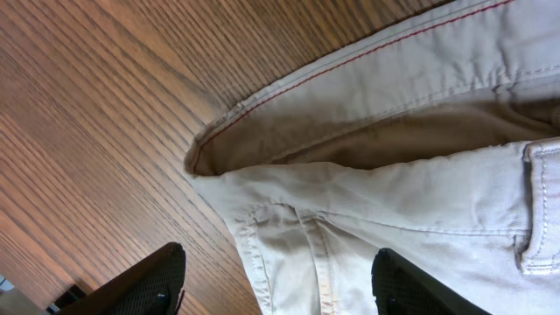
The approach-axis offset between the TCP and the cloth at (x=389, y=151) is 6.4cm.
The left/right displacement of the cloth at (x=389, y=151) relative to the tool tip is 5.8cm to the right.
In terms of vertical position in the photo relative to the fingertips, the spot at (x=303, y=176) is further up.
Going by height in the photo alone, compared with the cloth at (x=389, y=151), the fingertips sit lower.
